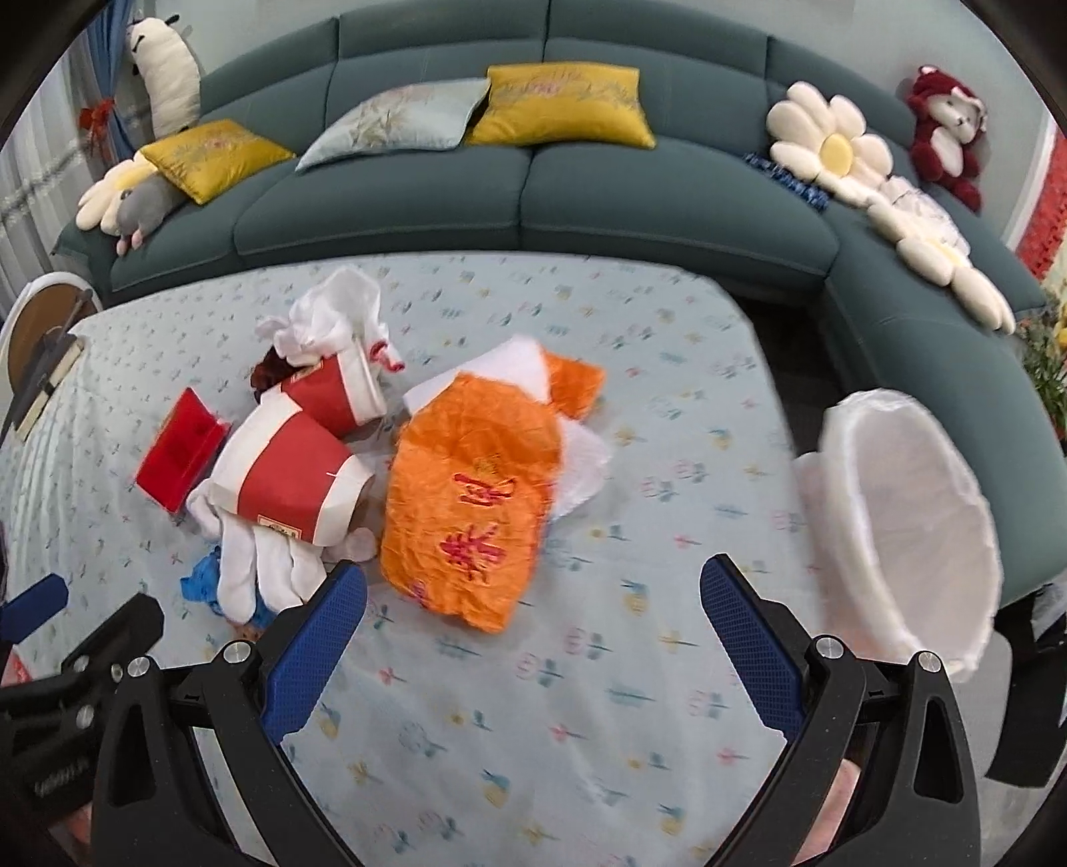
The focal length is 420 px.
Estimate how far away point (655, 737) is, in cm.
17.5
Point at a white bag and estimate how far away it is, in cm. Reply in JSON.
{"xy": [865, 477], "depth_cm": 33.9}
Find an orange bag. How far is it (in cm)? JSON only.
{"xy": [475, 467], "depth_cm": 22.2}
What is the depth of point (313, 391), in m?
0.254
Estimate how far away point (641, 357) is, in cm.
32.4
